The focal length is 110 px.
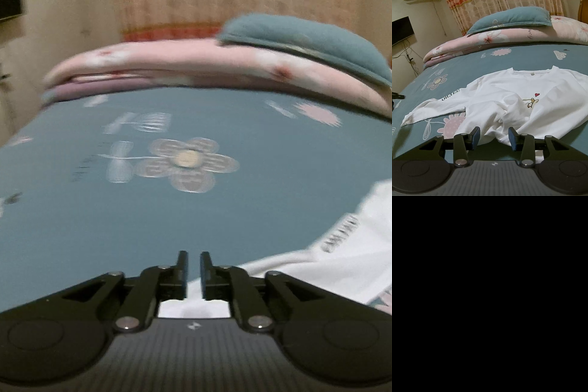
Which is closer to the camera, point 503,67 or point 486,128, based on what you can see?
point 486,128

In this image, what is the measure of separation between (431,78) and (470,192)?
908 millimetres

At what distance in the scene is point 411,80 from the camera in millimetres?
1565

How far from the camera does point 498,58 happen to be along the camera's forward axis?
2.175 feet

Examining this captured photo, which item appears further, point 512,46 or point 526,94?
point 512,46

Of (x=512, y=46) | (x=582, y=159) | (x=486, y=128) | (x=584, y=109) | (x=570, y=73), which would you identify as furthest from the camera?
(x=512, y=46)

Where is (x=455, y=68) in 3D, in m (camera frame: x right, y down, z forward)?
(-0.246, -0.213, 0.761)

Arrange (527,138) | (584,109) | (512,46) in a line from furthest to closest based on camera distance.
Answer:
(512,46) → (584,109) → (527,138)

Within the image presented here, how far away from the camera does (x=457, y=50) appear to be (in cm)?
100.5

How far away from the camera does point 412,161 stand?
4.7cm

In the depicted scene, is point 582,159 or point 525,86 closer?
point 582,159

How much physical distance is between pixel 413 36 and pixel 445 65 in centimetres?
142.7

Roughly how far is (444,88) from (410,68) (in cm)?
156.7

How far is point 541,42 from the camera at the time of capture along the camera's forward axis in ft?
2.31

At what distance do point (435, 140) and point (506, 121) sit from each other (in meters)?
0.11

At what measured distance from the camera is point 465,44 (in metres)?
0.93

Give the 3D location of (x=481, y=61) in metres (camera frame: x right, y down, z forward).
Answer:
(-0.056, -0.233, 0.695)

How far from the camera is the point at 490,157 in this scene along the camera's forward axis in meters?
0.22

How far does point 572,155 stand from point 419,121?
1.690 ft

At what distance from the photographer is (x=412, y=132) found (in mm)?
372

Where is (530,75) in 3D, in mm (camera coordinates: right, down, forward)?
(158, -89, 409)

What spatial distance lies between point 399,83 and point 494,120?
190.6 cm

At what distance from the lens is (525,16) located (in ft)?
2.01
